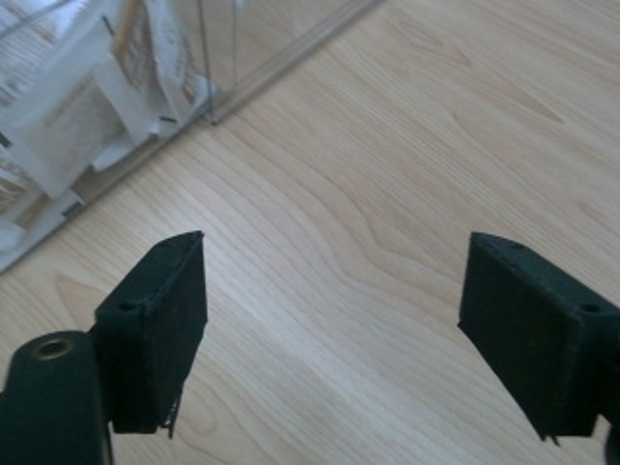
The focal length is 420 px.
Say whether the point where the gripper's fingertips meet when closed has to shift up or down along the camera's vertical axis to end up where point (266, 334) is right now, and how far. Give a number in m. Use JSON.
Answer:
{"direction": "down", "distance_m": 0.041}

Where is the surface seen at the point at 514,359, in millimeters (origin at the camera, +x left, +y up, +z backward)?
(-40, -25, -84)

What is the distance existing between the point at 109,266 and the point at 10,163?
6.1 cm

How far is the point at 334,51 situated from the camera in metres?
0.284

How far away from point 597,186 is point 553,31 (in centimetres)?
14.1

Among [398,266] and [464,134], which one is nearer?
[398,266]

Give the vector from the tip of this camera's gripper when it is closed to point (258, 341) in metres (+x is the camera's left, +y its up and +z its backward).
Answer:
(0.029, -0.044, -0.080)

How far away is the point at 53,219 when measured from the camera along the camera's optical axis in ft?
0.642

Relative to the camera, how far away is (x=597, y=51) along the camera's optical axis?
1.046 ft

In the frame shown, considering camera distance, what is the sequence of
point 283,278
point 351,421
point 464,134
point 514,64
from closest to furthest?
point 351,421 → point 283,278 → point 464,134 → point 514,64

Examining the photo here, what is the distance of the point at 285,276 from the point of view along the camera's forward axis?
208 millimetres

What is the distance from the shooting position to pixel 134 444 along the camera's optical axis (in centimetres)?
16.8

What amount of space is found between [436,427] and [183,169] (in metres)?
0.179

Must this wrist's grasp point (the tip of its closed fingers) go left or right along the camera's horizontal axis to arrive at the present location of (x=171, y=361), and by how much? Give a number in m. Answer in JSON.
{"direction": "left", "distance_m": 0.031}

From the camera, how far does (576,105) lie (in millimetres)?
289

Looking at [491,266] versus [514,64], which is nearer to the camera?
[491,266]

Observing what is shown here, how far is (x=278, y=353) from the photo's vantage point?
0.191 m

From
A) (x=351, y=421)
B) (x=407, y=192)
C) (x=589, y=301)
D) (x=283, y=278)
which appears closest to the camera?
(x=589, y=301)

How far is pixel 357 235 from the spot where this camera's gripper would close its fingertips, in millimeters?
112

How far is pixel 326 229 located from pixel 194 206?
0.230 ft

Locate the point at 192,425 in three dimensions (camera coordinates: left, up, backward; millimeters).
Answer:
(49, -81, -174)

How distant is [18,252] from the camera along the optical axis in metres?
0.191

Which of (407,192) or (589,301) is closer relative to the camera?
(589,301)

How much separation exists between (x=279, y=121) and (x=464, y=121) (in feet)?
0.385

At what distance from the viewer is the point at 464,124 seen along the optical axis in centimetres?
26.8

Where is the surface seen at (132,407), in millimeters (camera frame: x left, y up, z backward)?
(30, -29, -69)

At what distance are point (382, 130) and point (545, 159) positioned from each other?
10.3 cm
